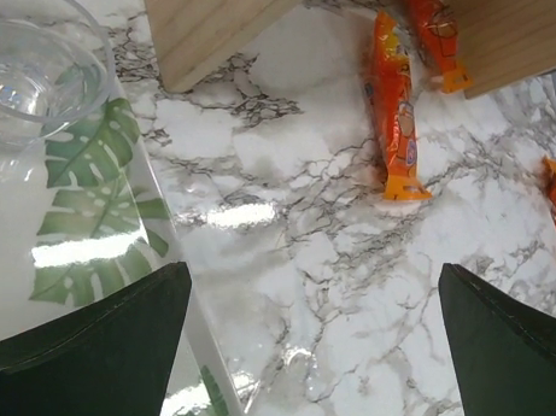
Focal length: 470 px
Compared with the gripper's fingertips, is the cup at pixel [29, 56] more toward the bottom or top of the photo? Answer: top
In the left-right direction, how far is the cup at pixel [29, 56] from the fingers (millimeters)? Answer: left 155
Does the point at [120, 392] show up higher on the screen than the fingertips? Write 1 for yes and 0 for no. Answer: 0
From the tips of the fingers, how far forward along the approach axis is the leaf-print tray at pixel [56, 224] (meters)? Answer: 0.08
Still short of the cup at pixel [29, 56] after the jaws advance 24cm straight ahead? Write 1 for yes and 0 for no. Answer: 0
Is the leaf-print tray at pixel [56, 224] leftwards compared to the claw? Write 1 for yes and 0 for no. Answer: 1
